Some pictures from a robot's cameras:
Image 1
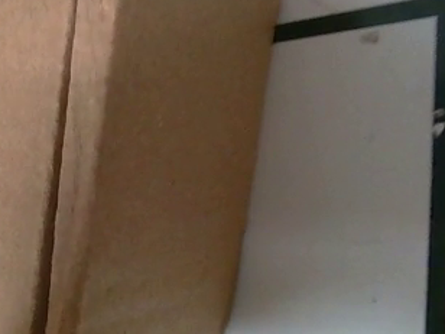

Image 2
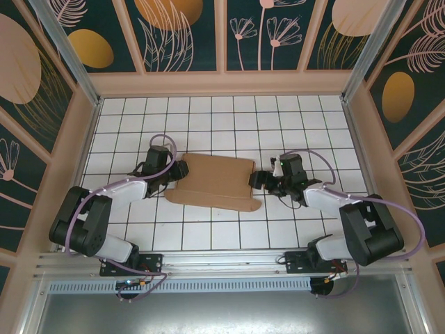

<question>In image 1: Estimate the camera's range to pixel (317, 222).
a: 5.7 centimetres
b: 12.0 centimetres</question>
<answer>b</answer>
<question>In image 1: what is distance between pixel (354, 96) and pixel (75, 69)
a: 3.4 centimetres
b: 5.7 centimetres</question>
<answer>b</answer>
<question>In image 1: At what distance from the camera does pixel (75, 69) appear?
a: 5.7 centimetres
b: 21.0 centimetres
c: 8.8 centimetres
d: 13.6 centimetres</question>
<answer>c</answer>
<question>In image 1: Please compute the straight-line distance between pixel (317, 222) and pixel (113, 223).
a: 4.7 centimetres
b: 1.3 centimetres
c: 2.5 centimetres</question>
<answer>a</answer>
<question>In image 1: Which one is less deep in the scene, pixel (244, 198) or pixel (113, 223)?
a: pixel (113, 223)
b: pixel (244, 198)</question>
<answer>a</answer>
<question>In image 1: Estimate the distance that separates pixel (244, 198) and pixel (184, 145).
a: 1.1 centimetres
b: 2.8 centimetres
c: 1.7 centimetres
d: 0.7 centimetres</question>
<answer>b</answer>
